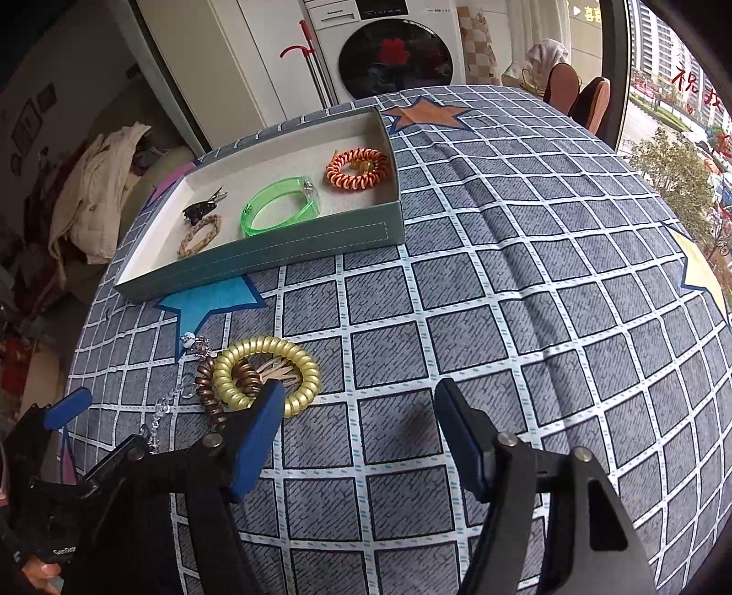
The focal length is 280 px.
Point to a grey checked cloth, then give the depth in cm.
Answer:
[525, 298], 14.5 cm

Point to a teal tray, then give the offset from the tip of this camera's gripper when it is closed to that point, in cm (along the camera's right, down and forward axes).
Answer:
(293, 256), offset (-4.7, -7.7, 6.4)

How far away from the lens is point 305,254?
0.193m

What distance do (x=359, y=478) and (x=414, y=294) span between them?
0.349ft

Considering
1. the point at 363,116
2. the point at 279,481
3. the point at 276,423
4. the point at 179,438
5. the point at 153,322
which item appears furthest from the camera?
the point at 363,116

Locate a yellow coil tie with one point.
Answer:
[268,377]

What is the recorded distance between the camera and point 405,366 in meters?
0.143

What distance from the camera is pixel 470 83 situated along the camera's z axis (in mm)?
913

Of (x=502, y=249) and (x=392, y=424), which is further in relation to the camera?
(x=502, y=249)

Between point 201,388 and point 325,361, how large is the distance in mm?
73

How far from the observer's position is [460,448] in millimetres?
82

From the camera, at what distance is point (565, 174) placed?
0.636 ft

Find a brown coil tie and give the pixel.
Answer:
(208, 389)

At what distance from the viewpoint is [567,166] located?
0.657 feet

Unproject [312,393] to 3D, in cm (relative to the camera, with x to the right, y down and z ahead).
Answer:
(-2.3, 4.1, 13.6)

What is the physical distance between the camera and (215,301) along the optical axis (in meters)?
0.203

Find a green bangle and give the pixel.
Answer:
(279, 208)

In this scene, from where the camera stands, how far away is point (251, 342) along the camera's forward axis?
15.1 cm

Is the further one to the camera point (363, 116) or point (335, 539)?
point (363, 116)

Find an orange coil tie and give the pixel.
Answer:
(358,169)

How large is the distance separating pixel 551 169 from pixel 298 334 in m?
0.277

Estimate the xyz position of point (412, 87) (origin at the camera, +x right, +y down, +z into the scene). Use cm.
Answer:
(23.9, -99.4, 93.3)

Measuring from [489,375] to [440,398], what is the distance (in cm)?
4.0
